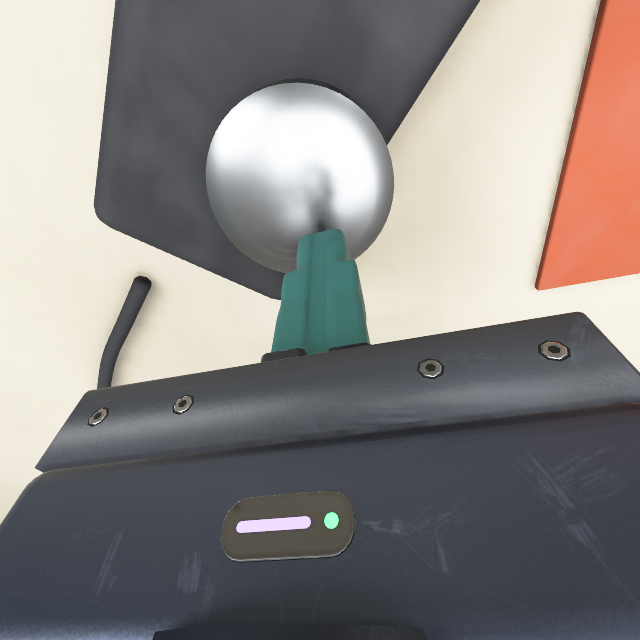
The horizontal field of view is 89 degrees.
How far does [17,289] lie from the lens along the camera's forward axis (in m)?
0.33

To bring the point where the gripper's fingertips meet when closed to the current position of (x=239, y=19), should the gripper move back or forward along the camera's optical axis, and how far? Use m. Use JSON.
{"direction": "back", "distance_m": 0.021}

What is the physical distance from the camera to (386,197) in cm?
15.4

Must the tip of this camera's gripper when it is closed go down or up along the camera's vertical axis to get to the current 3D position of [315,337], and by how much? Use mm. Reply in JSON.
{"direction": "down", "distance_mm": 37}

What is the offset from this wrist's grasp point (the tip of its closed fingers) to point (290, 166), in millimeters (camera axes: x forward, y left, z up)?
(-7, 15, 36)

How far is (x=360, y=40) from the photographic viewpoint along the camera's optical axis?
0.434ft

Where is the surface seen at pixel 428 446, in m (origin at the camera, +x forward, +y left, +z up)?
(0.048, -0.016, -0.019)

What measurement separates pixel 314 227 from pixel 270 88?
2.31 inches

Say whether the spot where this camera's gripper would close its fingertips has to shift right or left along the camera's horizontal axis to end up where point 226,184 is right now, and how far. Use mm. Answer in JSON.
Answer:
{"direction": "left", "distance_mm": 45}

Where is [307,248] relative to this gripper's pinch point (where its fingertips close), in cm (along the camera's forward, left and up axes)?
(-1.7, 0.8, -0.3)

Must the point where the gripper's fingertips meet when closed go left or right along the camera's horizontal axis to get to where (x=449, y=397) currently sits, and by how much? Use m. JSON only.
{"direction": "right", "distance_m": 0.019}

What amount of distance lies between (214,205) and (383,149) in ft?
0.27

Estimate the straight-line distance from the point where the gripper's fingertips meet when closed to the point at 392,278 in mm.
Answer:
181

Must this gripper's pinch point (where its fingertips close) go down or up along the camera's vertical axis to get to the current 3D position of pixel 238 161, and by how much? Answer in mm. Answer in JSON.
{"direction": "up", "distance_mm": 37}

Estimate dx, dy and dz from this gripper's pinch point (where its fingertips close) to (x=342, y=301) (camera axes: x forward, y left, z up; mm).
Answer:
(-49, -5, -26)

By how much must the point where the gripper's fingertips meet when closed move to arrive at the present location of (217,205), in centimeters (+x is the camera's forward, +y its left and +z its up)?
(0.8, 5.2, 2.4)

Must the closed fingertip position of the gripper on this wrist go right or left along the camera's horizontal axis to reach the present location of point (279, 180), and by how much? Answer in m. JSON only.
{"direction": "left", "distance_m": 0.021}

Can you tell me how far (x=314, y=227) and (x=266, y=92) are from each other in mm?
58

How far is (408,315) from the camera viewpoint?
34.7cm

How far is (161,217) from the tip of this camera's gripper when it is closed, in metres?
0.10
